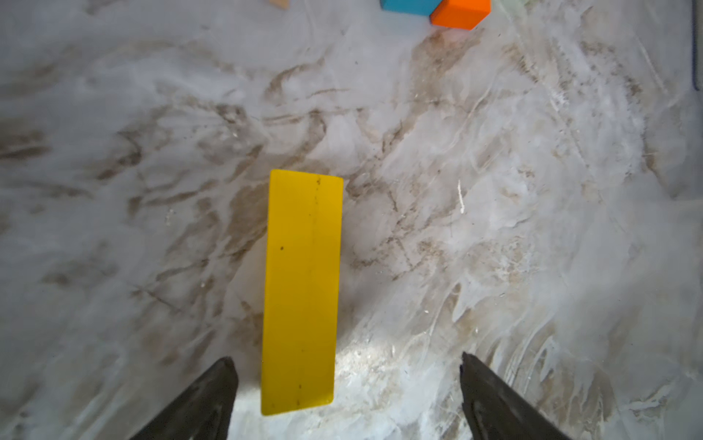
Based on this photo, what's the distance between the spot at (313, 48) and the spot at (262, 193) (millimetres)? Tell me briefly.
Roughly 65 millimeters in a straight line.
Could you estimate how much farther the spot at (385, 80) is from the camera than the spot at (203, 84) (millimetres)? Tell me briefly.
Something like 27 millimeters.
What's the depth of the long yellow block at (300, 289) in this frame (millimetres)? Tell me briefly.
The long yellow block at (300, 289) sits about 97 millimeters away.
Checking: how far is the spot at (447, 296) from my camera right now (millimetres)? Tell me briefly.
About 142 millimeters.
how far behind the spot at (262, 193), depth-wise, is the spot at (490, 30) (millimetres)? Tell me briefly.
Estimated 41 millimeters.
